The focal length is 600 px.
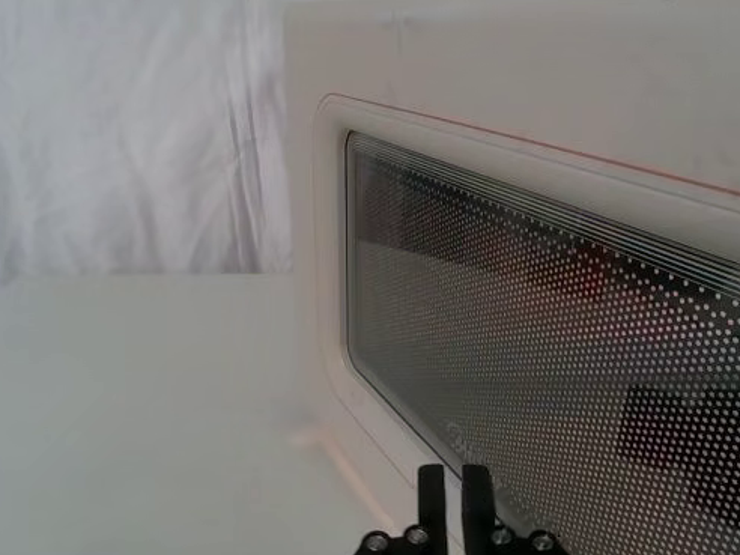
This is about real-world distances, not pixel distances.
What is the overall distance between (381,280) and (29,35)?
0.537 meters

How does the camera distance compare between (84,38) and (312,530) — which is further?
(84,38)

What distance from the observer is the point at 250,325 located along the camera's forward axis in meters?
0.535

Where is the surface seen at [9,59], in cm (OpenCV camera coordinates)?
(-36.0, -21.9, 62.2)

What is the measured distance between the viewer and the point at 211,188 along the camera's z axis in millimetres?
676

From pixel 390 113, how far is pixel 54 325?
42.9 centimetres

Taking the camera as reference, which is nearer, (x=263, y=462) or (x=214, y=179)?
(x=263, y=462)

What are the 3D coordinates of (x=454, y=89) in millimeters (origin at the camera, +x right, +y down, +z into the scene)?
(28, -62, 195)

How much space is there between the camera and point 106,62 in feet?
2.049

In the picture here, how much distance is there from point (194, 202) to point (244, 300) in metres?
0.163

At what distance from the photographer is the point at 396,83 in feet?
0.741

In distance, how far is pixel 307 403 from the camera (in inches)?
16.69

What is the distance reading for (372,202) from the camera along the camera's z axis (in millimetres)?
270

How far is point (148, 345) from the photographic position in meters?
0.507

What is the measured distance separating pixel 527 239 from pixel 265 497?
0.238 metres

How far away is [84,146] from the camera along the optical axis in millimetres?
655

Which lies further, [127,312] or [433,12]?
[127,312]
